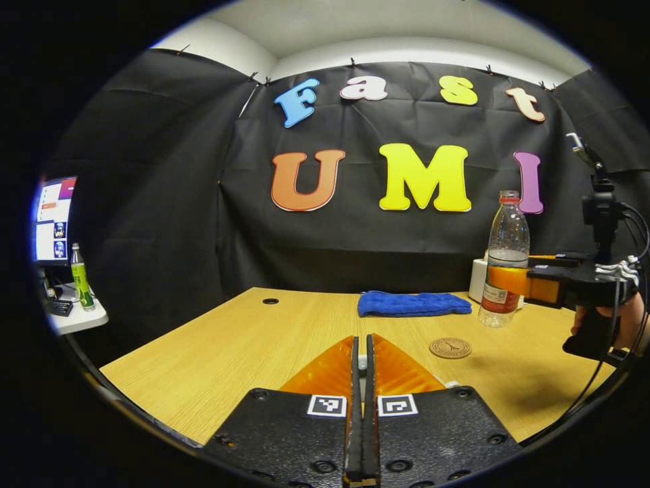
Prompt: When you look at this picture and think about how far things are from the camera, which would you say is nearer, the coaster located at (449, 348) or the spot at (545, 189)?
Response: the coaster located at (449, 348)

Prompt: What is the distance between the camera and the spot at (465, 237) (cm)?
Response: 63.0 centimeters

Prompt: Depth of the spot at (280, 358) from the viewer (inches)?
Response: 13.0 inches

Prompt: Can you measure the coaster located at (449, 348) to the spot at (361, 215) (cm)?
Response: 55.2 centimeters

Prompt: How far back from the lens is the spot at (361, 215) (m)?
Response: 0.740 meters

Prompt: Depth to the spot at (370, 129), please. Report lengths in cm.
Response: 75.6 centimeters

